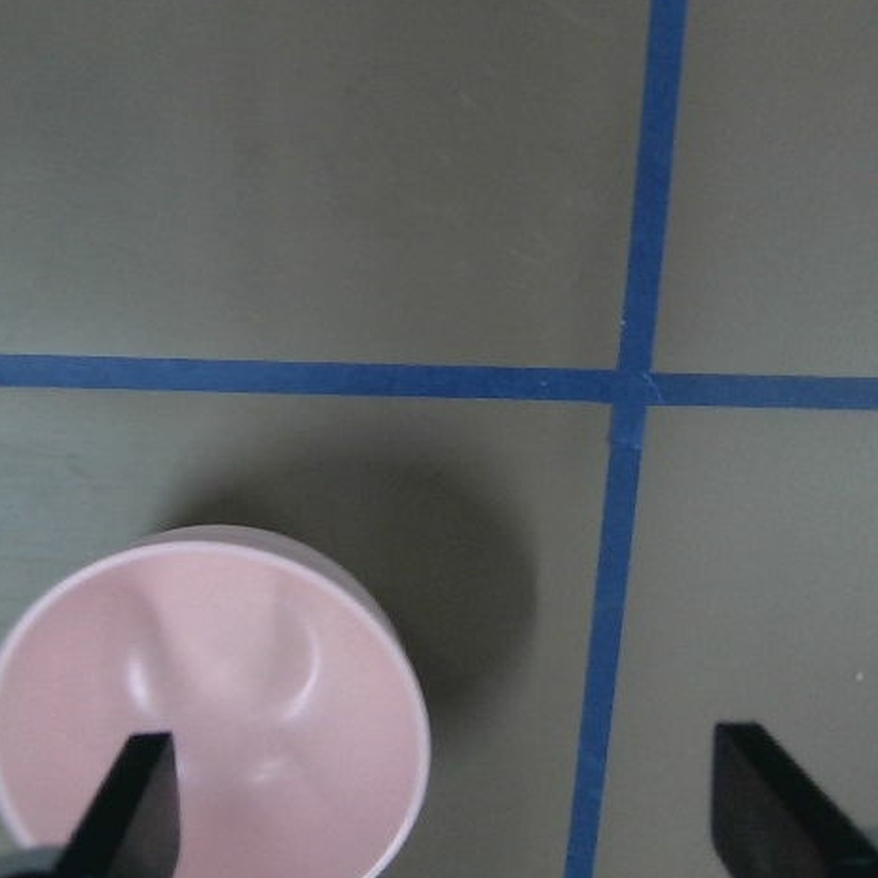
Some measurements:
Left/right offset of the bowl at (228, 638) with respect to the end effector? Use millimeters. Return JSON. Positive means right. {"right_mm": -59}
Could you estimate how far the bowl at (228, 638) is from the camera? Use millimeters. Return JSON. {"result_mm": 283}
